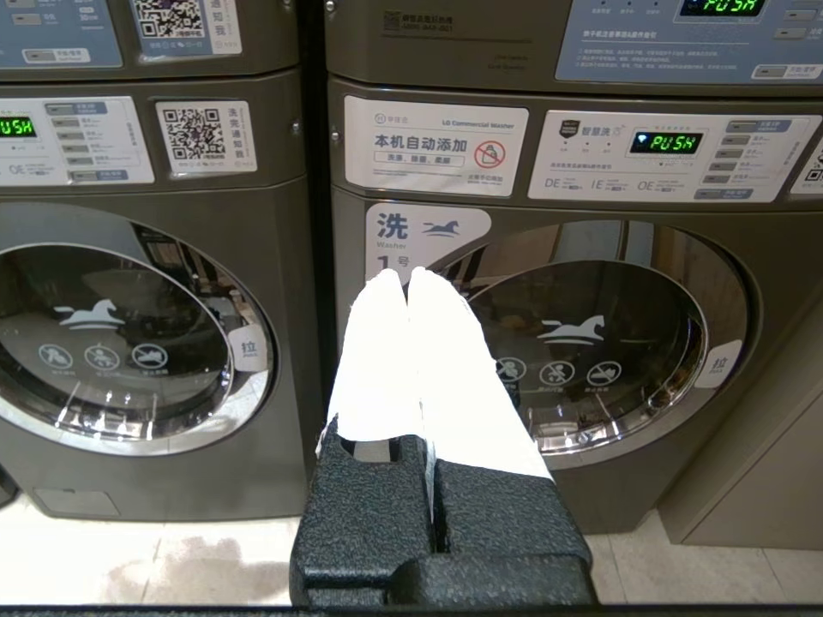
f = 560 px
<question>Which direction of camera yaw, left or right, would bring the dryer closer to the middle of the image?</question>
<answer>Left</answer>
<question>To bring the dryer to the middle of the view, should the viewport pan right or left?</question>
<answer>Left</answer>
